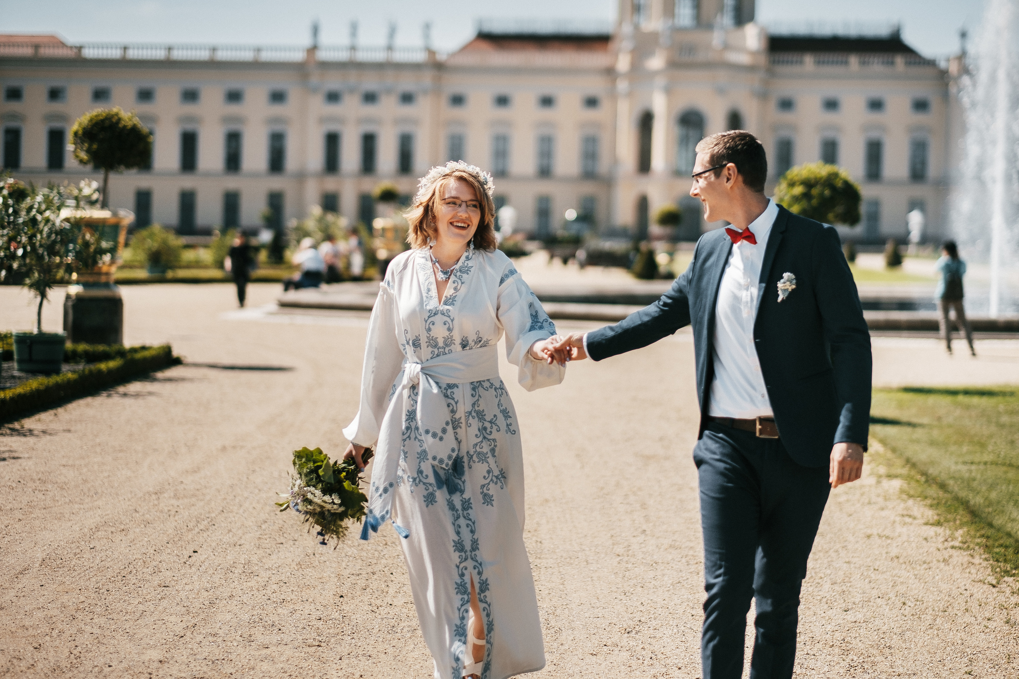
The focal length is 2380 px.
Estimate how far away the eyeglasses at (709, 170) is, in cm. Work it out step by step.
Edge pixels: (690, 176), (727, 164)
Physical size ≈ 11.0 cm
Size in pixels = √((727 − 690)² + (176 − 164)²) = 39 px
Depth = focal length × physical size ÷ size in pixels = 2380 × 11.0 ÷ 39 = 671.3 cm
